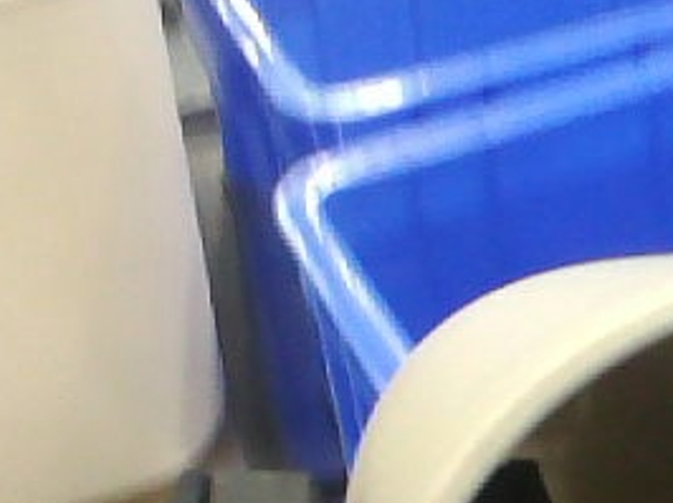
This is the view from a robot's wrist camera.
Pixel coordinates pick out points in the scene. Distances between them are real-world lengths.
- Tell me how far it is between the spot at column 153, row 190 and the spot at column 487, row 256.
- 5.1 inches
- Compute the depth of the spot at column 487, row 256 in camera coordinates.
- 17.3 inches
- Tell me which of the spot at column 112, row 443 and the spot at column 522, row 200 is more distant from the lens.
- the spot at column 112, row 443
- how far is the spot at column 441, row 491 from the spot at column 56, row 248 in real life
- 15.6 inches
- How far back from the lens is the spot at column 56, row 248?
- 18.3 inches
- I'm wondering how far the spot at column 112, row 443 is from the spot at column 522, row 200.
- 8.1 inches
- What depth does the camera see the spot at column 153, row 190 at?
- 18.6 inches
